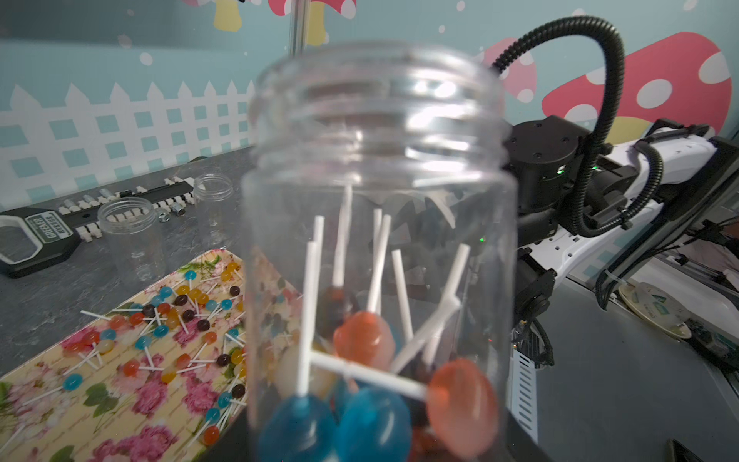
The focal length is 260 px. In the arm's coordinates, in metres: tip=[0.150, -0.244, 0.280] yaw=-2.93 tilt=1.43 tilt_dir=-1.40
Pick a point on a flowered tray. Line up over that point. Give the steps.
Flowered tray: pixel (134, 417)
Spot straight below the gripper: below the picture
Error right in the picture ≈ -0.182 m
Error up in the picture ≈ 0.059 m
Picture right, in the arm's axes = (cos(yaw), sin(yaw)) = (cos(-2.93), sin(-2.93)) = (-0.978, -0.210)
Picture up, in the arm's axes = (-sin(yaw), cos(yaw)) = (0.210, -0.978)
Move = error right × picture right + error up × picture up = -0.182 × (-0.978, -0.210) + 0.059 × (0.210, -0.978) = (0.190, -0.019) m
Goal = tip + move = (0.150, -0.244) + (0.190, -0.019) = (0.340, -0.263) m
Length of the move = √(0.190² + (-0.019)²) = 0.191 m
Lined up before moving (within 0.02 m)? 0.191 ≥ 0.02, so no
